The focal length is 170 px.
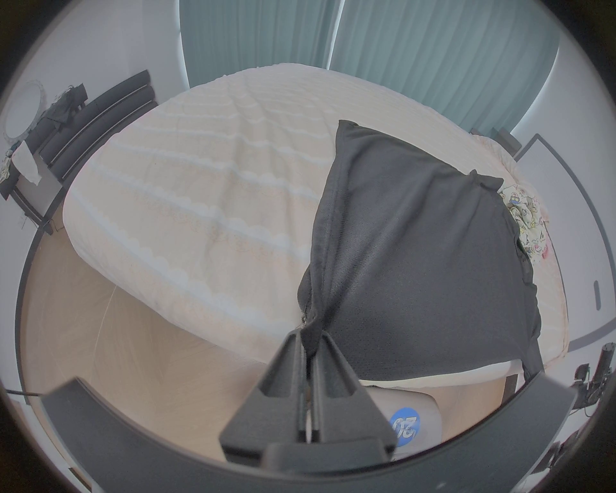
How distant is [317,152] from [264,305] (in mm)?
237

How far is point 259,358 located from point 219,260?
0.100 m

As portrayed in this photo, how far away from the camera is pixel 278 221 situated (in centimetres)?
17.9

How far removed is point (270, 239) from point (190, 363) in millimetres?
503

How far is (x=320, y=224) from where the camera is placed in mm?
174

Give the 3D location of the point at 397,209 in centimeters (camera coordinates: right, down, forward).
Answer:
(12.0, -4.9, 20.3)

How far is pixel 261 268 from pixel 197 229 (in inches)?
3.36

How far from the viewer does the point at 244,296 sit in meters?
0.141

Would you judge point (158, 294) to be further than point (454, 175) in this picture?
No

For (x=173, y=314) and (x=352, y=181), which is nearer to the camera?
(x=173, y=314)

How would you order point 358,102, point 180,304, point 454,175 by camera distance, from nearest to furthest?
point 180,304 < point 454,175 < point 358,102

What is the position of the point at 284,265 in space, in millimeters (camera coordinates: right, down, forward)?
(-21, 18, 158)

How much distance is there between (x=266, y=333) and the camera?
132 millimetres

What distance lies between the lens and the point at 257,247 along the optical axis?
16.2cm

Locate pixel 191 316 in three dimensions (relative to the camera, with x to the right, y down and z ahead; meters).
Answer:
(-0.110, 0.067, 0.133)

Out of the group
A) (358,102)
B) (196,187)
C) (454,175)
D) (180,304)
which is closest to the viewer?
(180,304)

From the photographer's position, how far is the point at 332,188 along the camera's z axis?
20.0cm

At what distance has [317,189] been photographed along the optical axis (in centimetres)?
20.8

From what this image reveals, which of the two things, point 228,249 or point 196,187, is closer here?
point 228,249

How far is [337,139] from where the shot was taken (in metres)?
0.266

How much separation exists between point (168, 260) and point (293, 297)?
134 millimetres

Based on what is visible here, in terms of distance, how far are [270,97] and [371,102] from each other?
0.369 m

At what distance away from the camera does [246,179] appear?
20.2 cm
